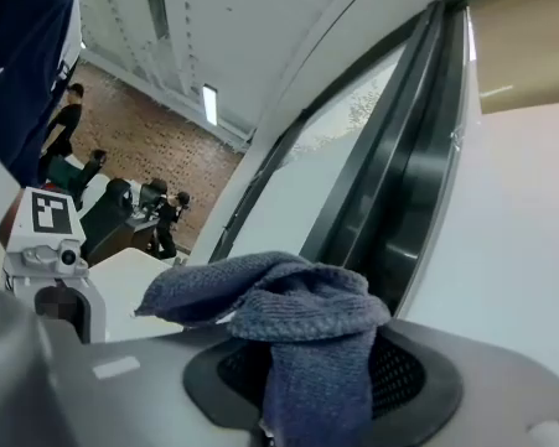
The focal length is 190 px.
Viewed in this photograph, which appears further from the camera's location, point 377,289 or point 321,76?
point 321,76

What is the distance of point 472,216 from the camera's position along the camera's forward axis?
141 mm

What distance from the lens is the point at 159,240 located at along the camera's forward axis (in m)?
2.43

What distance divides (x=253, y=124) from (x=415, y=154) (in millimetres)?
3527

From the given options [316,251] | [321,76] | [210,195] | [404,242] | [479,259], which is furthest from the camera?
[210,195]

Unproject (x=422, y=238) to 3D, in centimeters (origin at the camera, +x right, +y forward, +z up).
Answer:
(16.9, 18.2, -1.9)

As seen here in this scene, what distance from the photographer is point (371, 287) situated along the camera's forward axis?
21.7cm

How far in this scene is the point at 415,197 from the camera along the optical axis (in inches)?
8.35

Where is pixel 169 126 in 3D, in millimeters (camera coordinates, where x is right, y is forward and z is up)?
(-2322, 3475, 1918)

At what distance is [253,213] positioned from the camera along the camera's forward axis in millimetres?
1620

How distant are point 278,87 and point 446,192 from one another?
7.340 feet

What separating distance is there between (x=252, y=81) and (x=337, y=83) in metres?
1.36

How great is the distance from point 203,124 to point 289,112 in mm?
2292

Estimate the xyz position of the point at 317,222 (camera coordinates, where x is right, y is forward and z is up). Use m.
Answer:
(0.068, 0.328, 0.002)

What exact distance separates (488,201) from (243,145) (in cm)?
408.7

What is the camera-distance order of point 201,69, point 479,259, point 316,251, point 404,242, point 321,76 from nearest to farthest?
1. point 479,259
2. point 404,242
3. point 316,251
4. point 321,76
5. point 201,69

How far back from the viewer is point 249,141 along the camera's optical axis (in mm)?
3745

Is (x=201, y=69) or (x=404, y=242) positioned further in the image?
(x=201, y=69)

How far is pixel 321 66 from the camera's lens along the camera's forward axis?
126.0 cm

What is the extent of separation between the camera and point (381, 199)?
244 millimetres

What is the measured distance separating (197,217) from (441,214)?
410.3cm

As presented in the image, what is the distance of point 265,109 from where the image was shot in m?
2.45
